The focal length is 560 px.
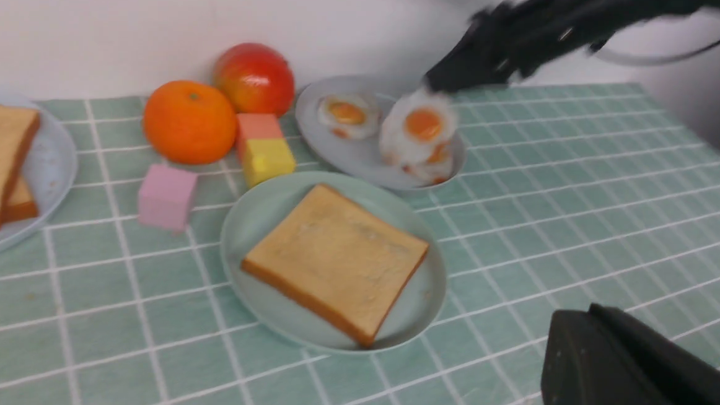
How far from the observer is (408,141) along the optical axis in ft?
1.862

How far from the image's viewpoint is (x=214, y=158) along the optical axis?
50.5cm

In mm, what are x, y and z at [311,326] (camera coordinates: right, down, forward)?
(-36, 93, 419)

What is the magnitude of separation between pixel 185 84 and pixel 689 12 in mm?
420

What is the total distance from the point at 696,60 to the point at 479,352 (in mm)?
760

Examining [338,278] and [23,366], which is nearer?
[23,366]

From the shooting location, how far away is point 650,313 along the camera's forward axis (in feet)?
1.813

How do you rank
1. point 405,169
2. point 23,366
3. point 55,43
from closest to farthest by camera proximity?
1. point 23,366
2. point 55,43
3. point 405,169

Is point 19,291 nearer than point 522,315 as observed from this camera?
Yes

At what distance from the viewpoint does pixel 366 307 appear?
42.5 cm

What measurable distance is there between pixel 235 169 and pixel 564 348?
0.450m

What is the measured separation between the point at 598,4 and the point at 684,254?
349mm

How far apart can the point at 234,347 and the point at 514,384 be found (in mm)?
219

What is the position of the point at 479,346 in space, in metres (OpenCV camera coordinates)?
(0.098, 0.119, 0.458)

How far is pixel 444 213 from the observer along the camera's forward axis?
1.889 ft

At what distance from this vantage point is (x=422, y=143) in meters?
0.567

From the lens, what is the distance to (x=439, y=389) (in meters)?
0.416

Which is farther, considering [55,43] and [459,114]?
[459,114]

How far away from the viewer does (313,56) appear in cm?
60.4

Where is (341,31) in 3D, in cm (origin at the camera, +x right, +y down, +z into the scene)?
(-1.9, -18.1, 59.5)

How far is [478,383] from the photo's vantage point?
1.415ft

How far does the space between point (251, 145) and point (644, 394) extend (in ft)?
1.462

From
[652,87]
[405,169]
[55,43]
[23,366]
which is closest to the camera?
[23,366]
